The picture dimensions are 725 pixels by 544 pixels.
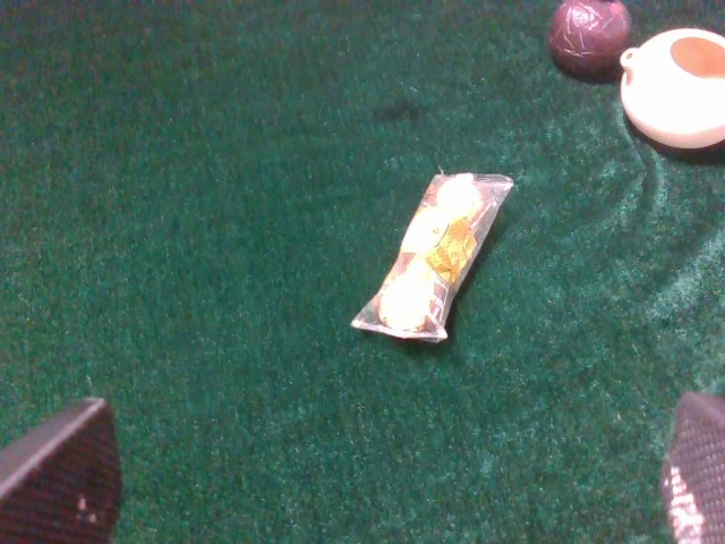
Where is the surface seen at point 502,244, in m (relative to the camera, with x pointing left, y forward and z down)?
(-0.096, 0.444, -0.008)

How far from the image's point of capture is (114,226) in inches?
17.23

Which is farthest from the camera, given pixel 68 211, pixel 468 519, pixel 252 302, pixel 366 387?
pixel 68 211

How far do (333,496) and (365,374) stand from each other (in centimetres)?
6.9

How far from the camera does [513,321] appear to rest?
16.24 inches

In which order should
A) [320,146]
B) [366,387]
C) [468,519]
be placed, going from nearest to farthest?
[468,519]
[366,387]
[320,146]

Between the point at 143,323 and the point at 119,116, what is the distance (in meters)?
0.17

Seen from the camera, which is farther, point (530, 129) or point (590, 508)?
point (530, 129)

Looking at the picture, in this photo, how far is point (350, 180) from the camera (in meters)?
0.47

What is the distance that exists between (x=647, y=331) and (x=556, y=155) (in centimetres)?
14.2

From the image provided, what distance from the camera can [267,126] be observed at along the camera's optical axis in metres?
0.49

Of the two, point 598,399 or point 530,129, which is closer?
point 598,399

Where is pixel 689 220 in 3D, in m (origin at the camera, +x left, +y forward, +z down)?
(-0.224, 0.461, -0.023)

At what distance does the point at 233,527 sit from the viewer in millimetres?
340

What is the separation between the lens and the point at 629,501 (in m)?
0.36

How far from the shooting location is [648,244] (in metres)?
0.45

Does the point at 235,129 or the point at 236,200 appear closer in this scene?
the point at 236,200

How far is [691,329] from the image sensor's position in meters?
0.41

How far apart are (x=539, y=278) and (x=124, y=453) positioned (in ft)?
0.86

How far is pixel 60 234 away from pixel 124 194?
46 mm

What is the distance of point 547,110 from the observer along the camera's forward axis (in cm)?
51.3

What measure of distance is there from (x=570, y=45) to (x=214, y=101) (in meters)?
0.26

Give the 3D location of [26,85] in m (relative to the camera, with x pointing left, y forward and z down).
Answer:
(0.234, 0.502, -0.122)
